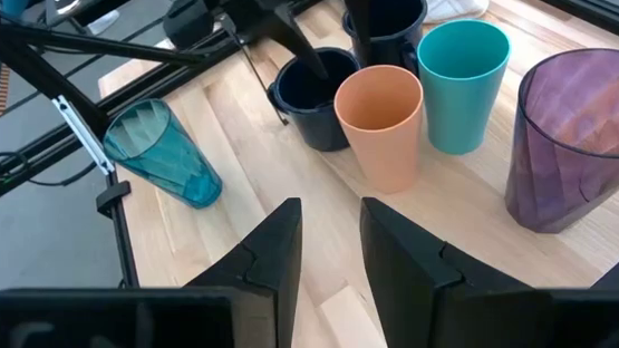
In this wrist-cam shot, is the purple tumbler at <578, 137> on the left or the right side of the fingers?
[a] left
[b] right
b
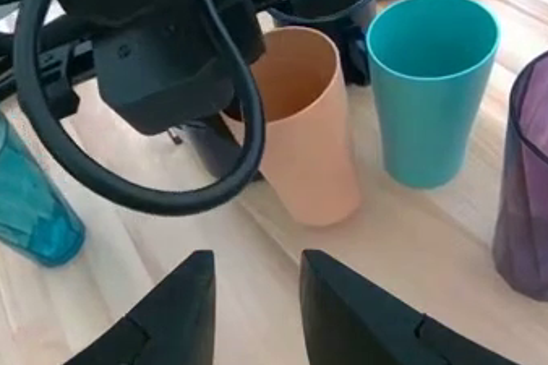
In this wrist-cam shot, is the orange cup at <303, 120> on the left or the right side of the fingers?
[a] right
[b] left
a
